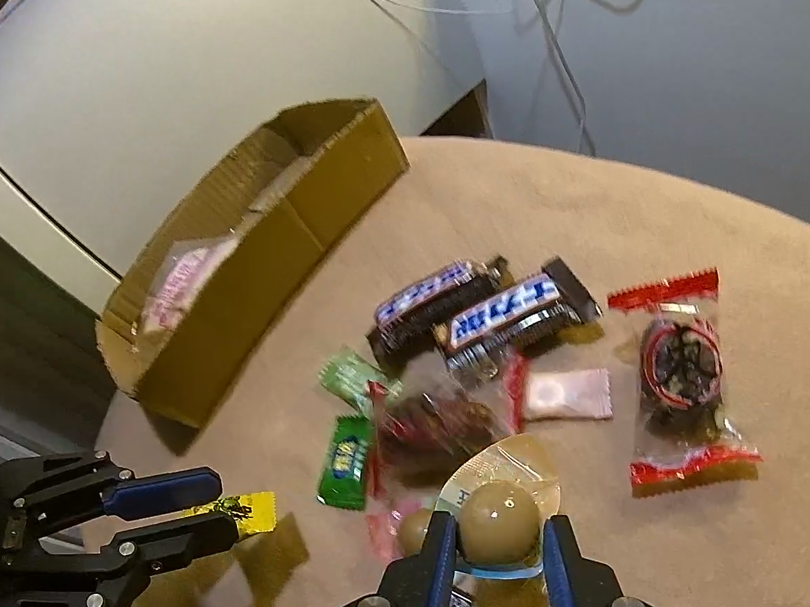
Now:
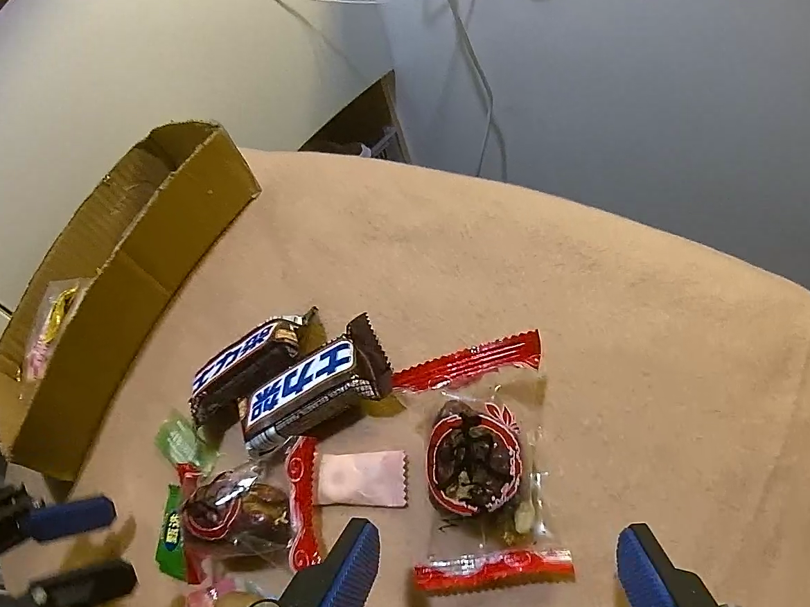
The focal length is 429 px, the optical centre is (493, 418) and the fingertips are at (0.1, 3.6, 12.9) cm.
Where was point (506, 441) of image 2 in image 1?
[710, 346]
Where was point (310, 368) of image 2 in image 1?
[516, 296]
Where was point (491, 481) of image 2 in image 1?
[701, 379]
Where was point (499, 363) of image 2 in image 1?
[688, 293]
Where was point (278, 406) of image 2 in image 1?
[487, 326]
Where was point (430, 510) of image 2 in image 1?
[635, 416]
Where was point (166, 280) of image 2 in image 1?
[322, 235]
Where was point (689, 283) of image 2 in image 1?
[809, 249]
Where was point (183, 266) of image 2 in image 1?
[337, 225]
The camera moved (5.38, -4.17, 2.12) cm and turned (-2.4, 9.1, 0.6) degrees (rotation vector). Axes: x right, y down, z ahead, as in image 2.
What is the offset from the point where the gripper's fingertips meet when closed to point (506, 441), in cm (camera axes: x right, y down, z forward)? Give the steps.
In image 1: (710, 346)
Lens distortion: too large to triangulate
Depth ≈ 13.4 cm
Right of the camera = (x − centre x) × depth / focal length = (506 − 493) × 13.4 / 429 = 0.4 cm
Down from the camera = (y − centre y) × depth / focal length = (441 − 418) × 13.4 / 429 = 0.7 cm
Offset = (right, down, depth) − fingertips = (0.4, 0.7, 13.4) − (0.1, 3.6, 12.9) = (0.3, -2.9, 0.5) cm
Would the fingertips close on that exact spot? no
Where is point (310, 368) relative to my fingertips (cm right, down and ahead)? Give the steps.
In image 1: (516, 296)
Lens distortion: too large to triangulate
Depth ≈ 16.0 cm
Right of the camera ≈ -7.4 cm
Down from the camera ≈ -2.0 cm
Offset = (right, down, depth) − fingertips = (-7.4, -2.0, 16.0) − (0.1, 3.6, 12.9) = (-7.5, -5.6, 3.1) cm
Would the fingertips close on that exact spot? no
